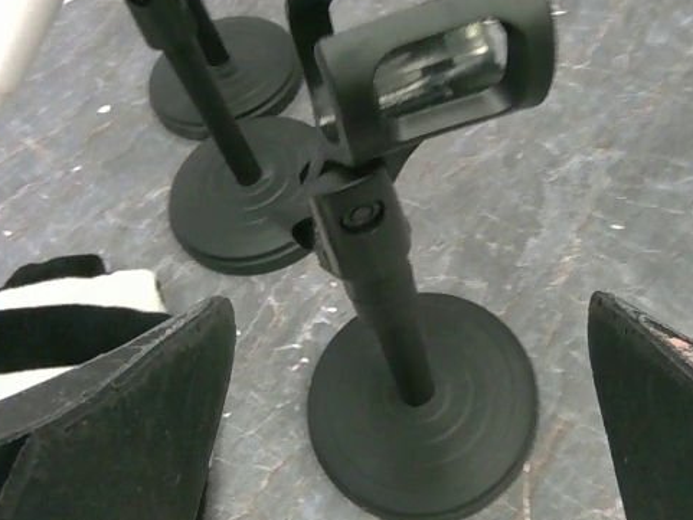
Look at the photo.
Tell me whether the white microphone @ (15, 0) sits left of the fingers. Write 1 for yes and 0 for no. 1
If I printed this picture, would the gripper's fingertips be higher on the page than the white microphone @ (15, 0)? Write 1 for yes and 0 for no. 0
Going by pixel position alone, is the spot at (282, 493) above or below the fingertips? below
